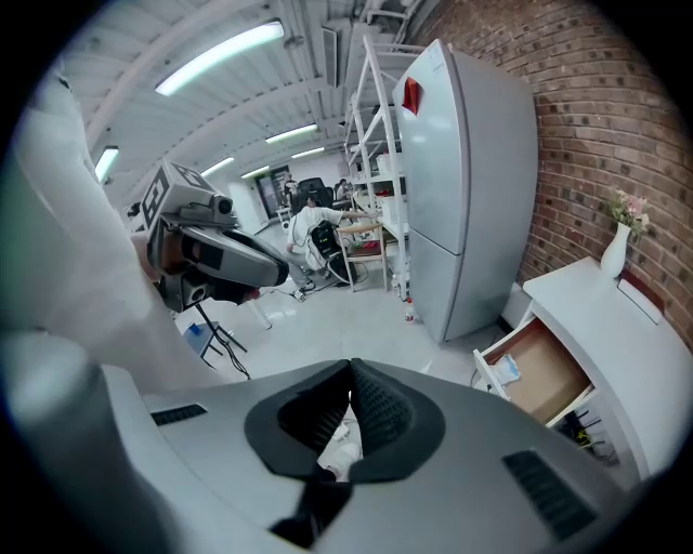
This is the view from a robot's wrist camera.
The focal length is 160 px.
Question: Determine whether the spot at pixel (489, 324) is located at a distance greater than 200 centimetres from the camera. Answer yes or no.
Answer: No.

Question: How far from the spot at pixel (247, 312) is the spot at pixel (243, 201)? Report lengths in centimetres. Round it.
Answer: Roughly 605 centimetres.

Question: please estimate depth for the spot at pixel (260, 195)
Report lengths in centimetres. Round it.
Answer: Roughly 590 centimetres.

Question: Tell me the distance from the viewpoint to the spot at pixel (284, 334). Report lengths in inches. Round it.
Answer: Roughly 60 inches.

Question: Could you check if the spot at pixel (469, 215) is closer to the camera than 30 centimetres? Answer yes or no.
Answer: No.

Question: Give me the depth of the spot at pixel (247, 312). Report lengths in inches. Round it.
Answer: Roughly 76 inches.

